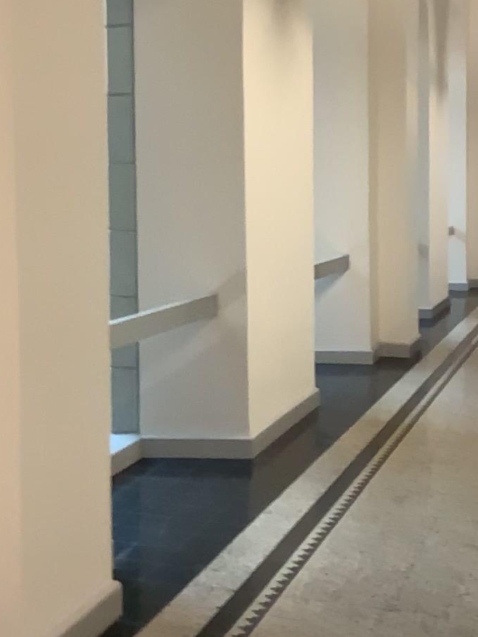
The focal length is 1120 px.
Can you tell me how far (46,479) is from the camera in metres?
3.58

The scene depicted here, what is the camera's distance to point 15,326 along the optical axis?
341 cm

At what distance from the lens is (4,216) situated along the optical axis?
11.1 feet

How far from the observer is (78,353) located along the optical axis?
3.77 m

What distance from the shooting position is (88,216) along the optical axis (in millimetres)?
3799

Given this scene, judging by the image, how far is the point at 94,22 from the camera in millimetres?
3818

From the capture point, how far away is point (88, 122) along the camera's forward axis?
3.74 metres

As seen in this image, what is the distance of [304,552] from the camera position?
15.7 feet
